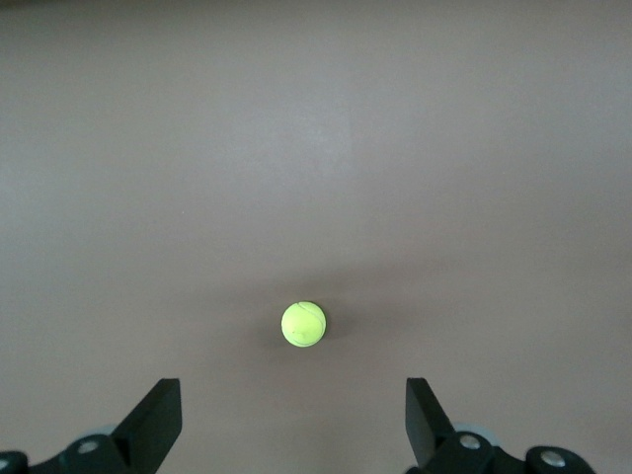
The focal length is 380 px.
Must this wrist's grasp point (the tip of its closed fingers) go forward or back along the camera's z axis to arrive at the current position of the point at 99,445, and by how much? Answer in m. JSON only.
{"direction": "back", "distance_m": 0.060}

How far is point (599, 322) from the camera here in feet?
1.906

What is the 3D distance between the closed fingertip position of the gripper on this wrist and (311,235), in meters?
0.409

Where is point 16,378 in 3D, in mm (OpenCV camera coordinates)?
(-478, 217, 600)

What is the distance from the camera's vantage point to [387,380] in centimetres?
59.9

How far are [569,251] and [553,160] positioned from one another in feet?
0.450

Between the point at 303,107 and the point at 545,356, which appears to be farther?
the point at 545,356

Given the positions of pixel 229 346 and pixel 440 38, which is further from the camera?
pixel 229 346

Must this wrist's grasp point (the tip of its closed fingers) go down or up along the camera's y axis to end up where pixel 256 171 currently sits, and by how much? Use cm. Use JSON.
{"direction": "up", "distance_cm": 16.3}

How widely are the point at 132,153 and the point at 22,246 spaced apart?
22.4 centimetres

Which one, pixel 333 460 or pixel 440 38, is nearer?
pixel 440 38

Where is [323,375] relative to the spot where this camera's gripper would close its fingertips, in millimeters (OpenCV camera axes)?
(17, 149, 435)

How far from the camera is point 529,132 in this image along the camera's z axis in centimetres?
53.8

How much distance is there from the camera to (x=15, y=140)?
0.548 metres

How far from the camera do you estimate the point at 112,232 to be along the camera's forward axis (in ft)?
1.858

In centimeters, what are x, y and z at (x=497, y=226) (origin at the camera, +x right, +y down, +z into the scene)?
(26.2, -2.2, 56.1)

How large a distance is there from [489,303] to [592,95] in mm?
326

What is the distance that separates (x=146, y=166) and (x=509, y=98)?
0.524 meters

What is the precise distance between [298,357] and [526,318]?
35.5 cm

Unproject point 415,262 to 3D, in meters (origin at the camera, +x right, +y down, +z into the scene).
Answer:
(0.143, 0.031, 0.571)

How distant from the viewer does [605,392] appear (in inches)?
23.47

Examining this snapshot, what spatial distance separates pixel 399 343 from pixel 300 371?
16.0 centimetres

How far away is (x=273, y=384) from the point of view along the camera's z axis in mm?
601

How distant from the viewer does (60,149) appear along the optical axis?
549 mm

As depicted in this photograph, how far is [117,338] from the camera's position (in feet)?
1.933
